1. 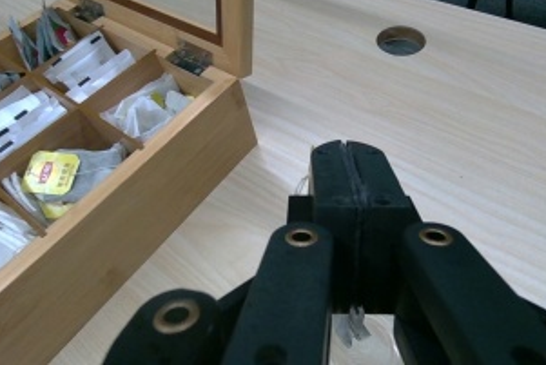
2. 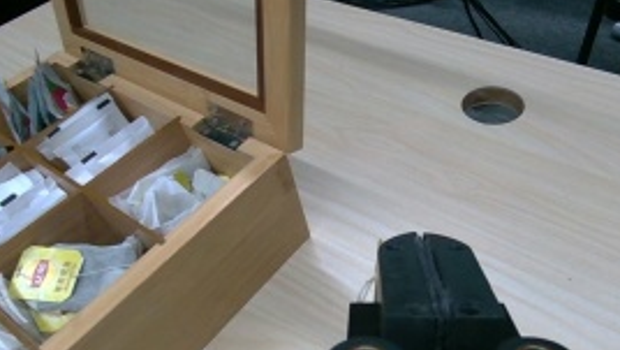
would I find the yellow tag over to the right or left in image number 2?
left
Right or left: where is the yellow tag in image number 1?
left
